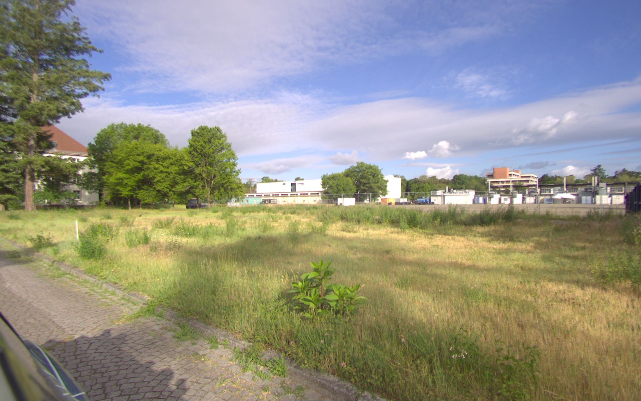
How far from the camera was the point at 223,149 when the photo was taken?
45.2 metres

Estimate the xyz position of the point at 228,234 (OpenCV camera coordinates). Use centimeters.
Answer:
(-334, 130, 1285)

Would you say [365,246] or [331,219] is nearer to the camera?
[365,246]

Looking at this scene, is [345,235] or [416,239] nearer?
[416,239]

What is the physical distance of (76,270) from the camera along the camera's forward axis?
7448 mm

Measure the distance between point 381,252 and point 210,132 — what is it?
4124 centimetres

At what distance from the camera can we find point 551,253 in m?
8.67

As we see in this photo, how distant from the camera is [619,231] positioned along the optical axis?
10784 mm

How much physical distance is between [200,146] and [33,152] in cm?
1932

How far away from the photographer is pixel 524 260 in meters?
7.63

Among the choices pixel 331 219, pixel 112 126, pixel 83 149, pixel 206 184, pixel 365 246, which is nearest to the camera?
pixel 365 246

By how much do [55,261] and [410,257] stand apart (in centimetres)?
919

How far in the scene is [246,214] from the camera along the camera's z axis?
109 feet

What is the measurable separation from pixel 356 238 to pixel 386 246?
265cm

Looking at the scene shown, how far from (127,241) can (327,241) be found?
6.78m

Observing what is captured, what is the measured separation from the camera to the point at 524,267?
7152 mm

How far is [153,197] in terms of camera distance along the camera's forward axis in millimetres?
53349

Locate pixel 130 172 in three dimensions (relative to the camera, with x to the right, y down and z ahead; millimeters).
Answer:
(-30321, -4282, 54499)

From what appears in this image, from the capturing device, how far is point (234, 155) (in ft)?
152

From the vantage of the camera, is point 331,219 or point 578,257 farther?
point 331,219

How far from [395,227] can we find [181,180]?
38.0 m

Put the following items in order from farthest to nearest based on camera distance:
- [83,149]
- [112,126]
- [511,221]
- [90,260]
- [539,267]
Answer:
[83,149] > [112,126] > [511,221] > [90,260] > [539,267]

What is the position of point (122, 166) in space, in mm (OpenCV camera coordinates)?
(-31171, -5179, 53649)
